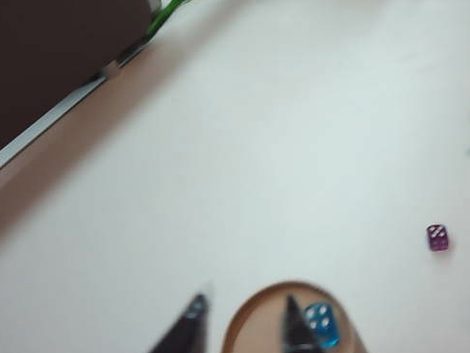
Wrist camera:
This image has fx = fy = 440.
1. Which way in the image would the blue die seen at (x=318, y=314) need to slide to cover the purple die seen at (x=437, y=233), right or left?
right
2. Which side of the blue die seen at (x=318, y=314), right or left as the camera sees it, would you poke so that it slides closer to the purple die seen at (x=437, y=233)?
left
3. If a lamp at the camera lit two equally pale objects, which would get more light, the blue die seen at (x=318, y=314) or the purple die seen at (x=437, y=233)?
the blue die
